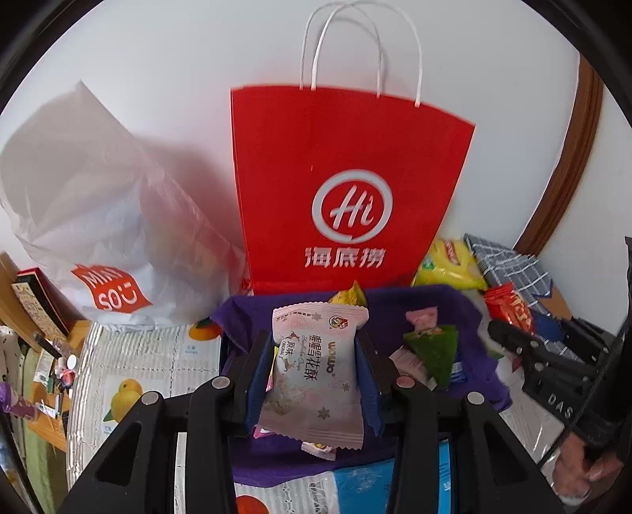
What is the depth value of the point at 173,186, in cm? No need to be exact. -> Depth: 22 centimetres.
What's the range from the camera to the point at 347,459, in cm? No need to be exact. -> About 18 centimetres.
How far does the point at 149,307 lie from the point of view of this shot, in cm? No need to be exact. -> Its depth is about 23 centimetres.
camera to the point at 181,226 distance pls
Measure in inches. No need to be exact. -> Estimated at 9 inches.
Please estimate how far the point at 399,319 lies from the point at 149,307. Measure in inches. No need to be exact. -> Approximately 13 inches.
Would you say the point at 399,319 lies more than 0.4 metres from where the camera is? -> no
